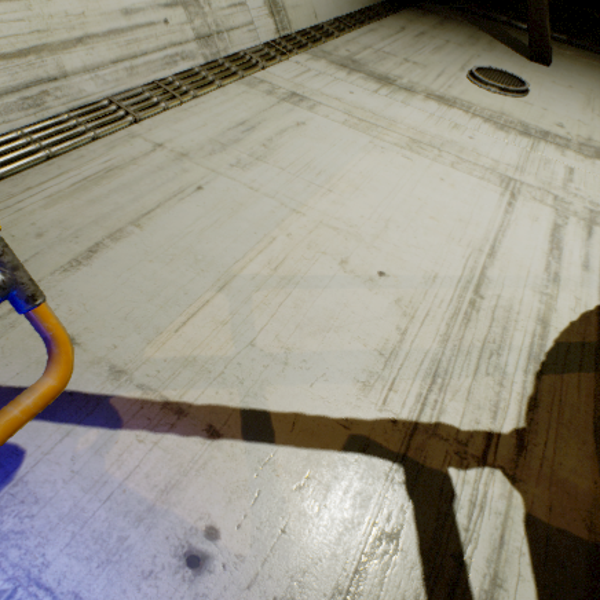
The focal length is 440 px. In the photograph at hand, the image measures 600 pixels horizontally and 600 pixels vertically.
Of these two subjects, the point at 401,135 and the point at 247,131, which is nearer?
the point at 247,131

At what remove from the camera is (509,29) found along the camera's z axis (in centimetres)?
904

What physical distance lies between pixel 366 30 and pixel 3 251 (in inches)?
283

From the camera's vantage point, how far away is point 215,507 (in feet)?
5.25

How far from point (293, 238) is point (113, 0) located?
2.75 metres

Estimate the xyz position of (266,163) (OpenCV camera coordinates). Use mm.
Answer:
(-275, -1066, 3550)

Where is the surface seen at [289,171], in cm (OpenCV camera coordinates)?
(-9, -99, 352)

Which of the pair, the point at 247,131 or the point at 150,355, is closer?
the point at 150,355

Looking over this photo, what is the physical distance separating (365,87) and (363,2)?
3644mm

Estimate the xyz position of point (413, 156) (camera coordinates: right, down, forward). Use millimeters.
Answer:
(1019, -1288, 4145)

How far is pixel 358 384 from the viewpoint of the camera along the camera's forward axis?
2.15m

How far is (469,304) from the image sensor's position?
9.06 ft

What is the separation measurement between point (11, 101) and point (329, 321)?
107 inches

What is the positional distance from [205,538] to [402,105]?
4818mm

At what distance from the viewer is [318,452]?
1.85 m

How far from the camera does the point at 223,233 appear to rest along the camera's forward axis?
9.20 feet

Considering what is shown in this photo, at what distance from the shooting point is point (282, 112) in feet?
14.1

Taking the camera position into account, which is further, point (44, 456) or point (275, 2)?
point (275, 2)

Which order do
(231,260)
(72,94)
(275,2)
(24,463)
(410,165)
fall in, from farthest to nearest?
(275,2) > (410,165) > (72,94) > (231,260) > (24,463)

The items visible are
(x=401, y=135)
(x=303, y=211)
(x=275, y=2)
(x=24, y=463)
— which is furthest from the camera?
(x=275, y=2)

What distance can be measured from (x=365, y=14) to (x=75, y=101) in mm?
5691

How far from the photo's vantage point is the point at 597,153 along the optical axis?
507cm

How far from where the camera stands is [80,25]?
11.6 feet
